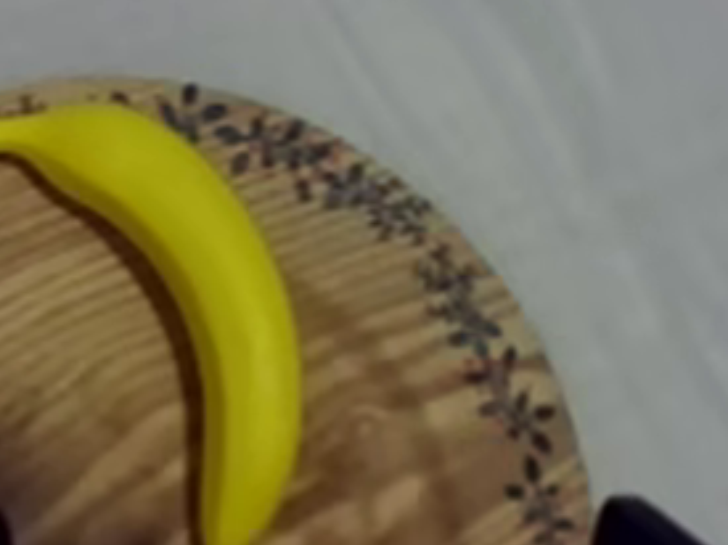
What distance separates point x=414, y=421 from point x=610, y=228 (meters)? No need to be exact. Reply in plain English. roughly 0.12 m
Estimate the camera's range to the banana at x=194, y=302. (Unit: meters) No need to be exact. Reply in plain English. 0.30 m from the camera.
Depth ordering question: point x=610, y=228 in front of point x=329, y=411 relative to the camera? No.
Nearer to camera: point x=356, y=485, or point x=559, y=125? Reply in plain English. Point x=356, y=485 sits closer.
Find the distance between point x=356, y=485 and the banana at x=194, y=302. (Unit: meters) No need to be exact. Reply in plain English. Straight line: 0.09 m.
Which is farther away in this picture, point x=679, y=236 or point x=414, y=421? Reply in plain English. The more distant is point x=679, y=236.
Estimate the camera's range to point x=390, y=72. (Unit: meters) No need to be exact. Reply in plain English. 0.39 m or so.
